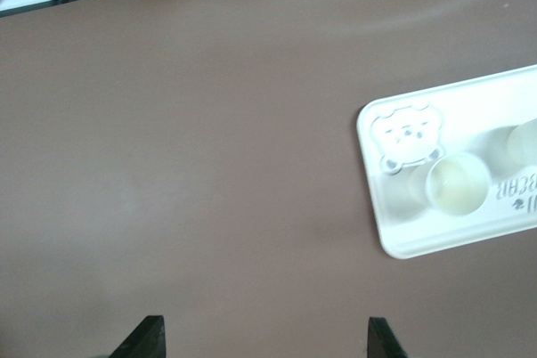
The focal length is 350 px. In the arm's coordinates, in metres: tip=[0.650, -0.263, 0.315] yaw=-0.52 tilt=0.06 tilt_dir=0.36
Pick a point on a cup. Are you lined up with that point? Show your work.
Cup: at (451, 183)
Spot straight below the gripper: (272, 240)
Error right in the picture: about 0.253 m
Error up in the picture: about 0.073 m
Picture right, in the arm's axes = (cos(yaw), sin(yaw)) = (cos(-0.52), sin(-0.52)) = (0.868, -0.497)
Picture up, in the arm's axes = (-sin(yaw), cos(yaw)) = (0.497, 0.868)
Move = error right * picture right + error up * picture up = 0.253 * (0.868, -0.497) + 0.073 * (0.497, 0.868) = (0.256, -0.062) m
New position = tip + move = (0.650, -0.263) + (0.256, -0.062) = (0.906, -0.325) m
Distance to move = sqrt(0.256^2 + (-0.062)^2) = 0.263 m
Lined up (within 0.02 m)? 0.263 >= 0.02, so no
